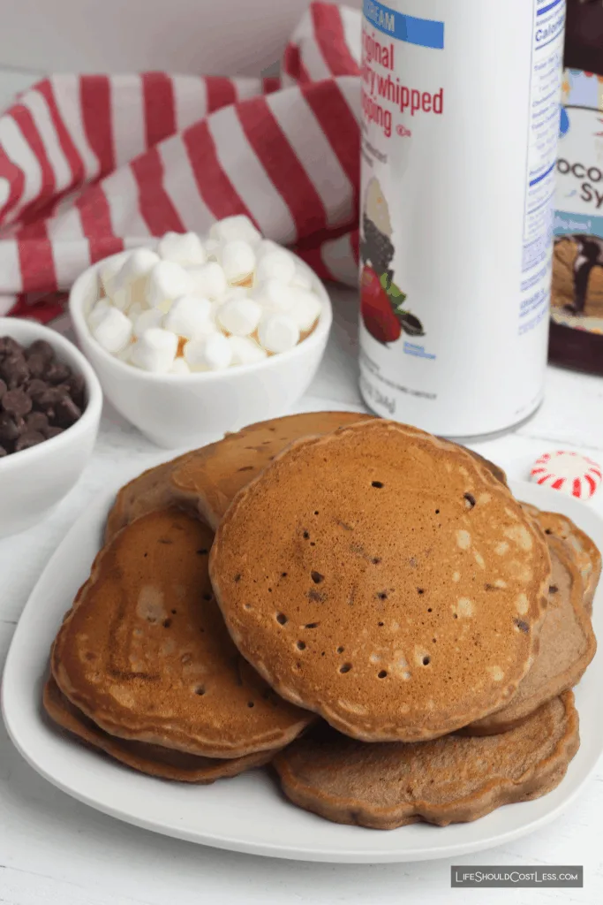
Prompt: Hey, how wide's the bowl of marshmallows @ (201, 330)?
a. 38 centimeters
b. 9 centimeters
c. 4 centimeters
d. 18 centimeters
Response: b

